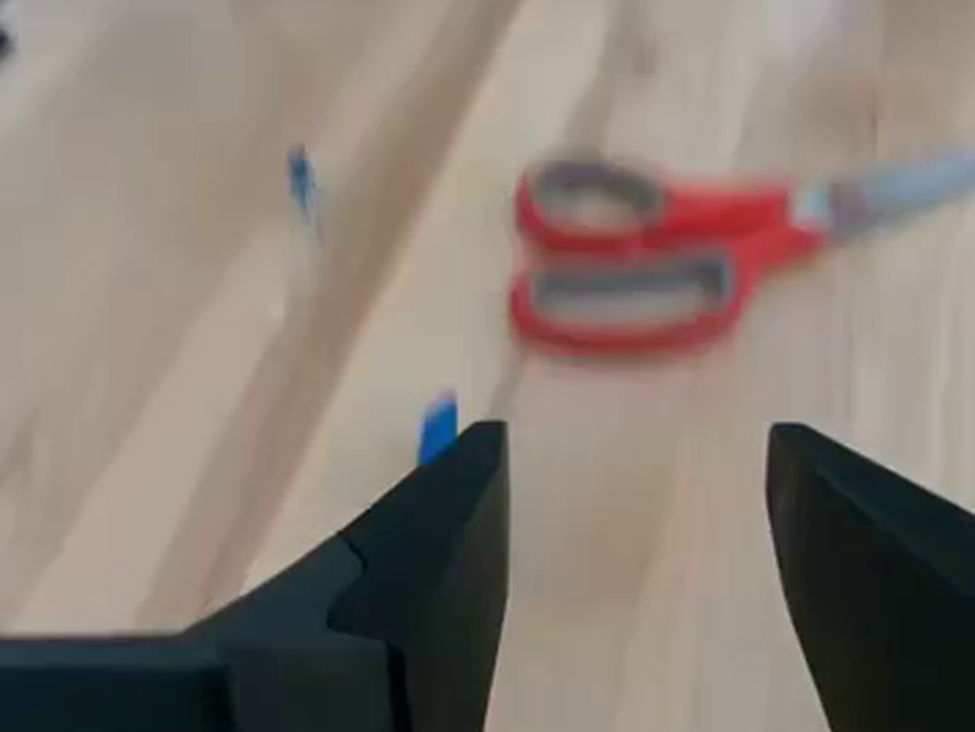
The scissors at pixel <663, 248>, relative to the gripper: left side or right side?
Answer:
right
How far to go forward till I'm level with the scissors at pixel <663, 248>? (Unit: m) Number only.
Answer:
0.159
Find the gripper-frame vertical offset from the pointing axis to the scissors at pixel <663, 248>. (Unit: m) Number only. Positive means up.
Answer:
-0.022
